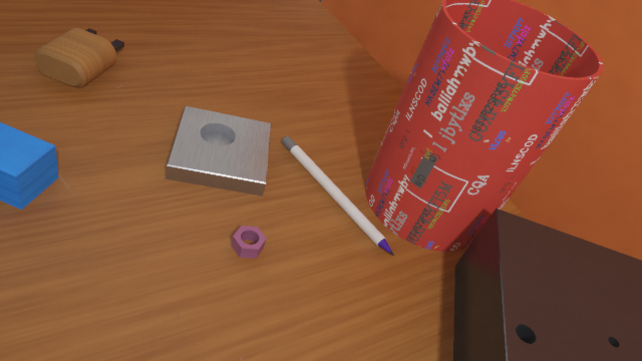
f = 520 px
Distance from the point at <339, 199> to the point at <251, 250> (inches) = 3.0
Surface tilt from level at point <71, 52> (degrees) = 1
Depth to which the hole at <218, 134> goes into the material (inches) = 0.3
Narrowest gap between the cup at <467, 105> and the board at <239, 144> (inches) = 2.7
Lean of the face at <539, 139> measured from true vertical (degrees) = 1
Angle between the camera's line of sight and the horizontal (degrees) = 41
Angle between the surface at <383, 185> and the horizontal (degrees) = 88
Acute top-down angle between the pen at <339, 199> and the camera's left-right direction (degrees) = 51
